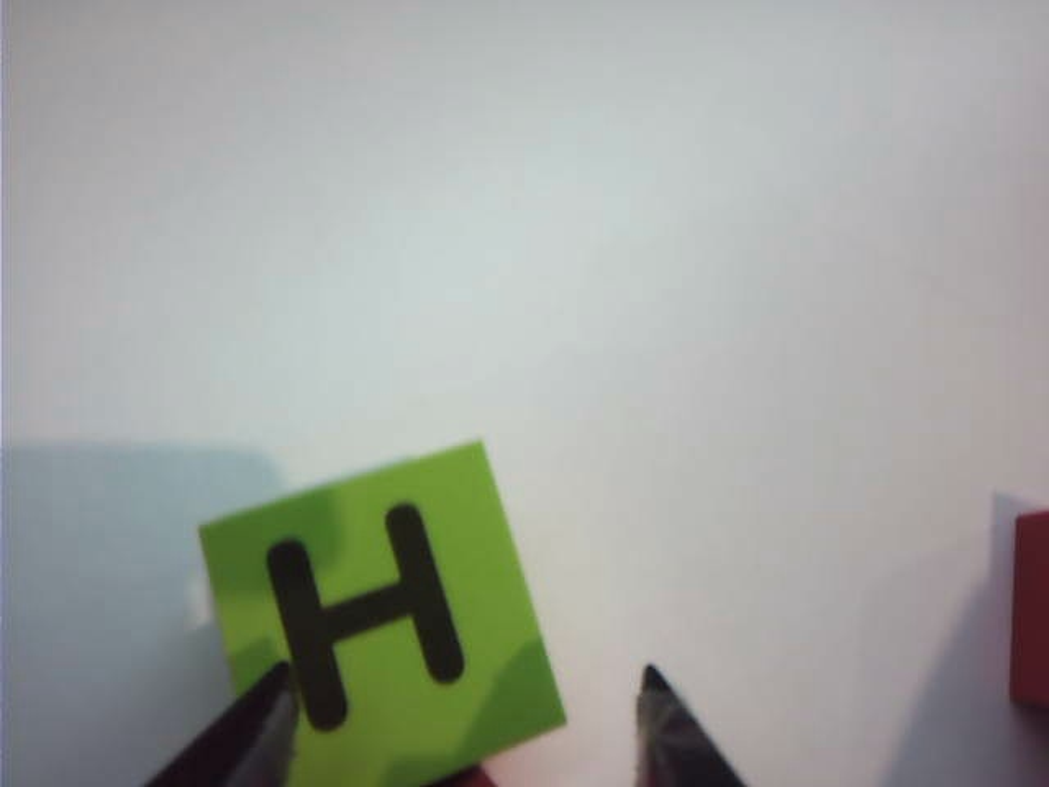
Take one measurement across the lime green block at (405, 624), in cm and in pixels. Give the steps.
Actual span: about 4.9 cm
Edge pixels: (233, 676), (527, 589)
Span in pixels = sqrt((527 - 233)^2 + (676 - 589)^2) = 307 px
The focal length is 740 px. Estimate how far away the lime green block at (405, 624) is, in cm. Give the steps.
Depth = focal length * actual span / span in pixels = 740 * 4.9 / 307 = 11.8 cm
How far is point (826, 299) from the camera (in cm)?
22.2
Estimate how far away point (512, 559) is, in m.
0.131
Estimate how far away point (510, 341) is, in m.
0.196
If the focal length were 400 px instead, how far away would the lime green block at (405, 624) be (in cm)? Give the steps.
Depth = focal length * actual span / span in pixels = 400 * 4.9 / 307 = 6.4 cm
